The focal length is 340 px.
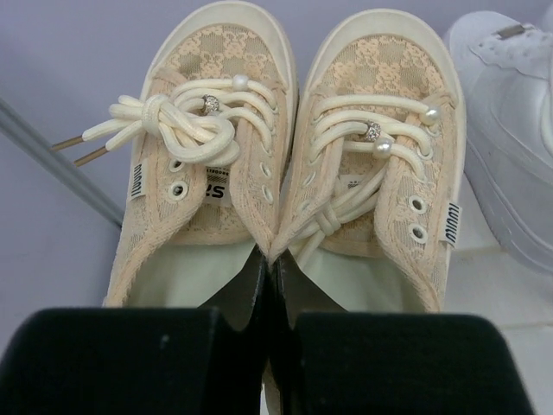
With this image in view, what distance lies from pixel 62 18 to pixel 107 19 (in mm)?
60

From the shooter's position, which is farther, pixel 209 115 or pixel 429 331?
pixel 209 115

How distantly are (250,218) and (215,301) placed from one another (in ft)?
0.16

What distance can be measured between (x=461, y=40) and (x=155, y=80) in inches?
10.89

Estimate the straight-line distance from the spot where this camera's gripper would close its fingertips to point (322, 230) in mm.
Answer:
27

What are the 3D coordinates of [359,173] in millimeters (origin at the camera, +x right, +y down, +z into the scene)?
(39, -17, 164)

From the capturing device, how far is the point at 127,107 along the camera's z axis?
0.462 ft

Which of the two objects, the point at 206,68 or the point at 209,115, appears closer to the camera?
the point at 209,115

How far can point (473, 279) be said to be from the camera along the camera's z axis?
525 mm

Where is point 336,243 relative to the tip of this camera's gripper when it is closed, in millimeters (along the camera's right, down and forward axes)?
(32, -2, 14)

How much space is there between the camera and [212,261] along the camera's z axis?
0.518 feet

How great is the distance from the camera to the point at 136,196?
0.14m

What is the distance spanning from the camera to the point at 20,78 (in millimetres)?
519

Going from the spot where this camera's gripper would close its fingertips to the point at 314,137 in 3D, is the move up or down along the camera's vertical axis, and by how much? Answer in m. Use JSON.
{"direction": "up", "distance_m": 0.051}

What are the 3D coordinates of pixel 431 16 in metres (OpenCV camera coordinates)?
(0.203, -0.253, 0.441)

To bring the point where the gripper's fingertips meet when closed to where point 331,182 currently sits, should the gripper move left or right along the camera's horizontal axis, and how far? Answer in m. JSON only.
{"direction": "right", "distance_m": 0.026}

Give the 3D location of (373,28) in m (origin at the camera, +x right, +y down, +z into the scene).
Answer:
(0.051, -0.095, 0.177)

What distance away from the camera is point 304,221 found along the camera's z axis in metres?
0.13

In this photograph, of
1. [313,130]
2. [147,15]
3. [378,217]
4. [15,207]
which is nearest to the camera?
[378,217]

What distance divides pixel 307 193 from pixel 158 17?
42.6 centimetres

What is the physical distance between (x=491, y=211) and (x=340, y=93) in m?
0.17

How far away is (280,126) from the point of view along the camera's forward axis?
163 millimetres

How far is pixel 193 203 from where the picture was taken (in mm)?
137

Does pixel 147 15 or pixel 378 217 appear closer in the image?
pixel 378 217

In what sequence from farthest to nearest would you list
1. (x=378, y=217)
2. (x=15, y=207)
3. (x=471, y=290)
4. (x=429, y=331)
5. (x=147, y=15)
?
(x=15, y=207) > (x=471, y=290) > (x=147, y=15) > (x=378, y=217) > (x=429, y=331)

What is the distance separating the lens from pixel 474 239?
0.881 feet

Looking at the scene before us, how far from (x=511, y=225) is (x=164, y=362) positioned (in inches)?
10.91
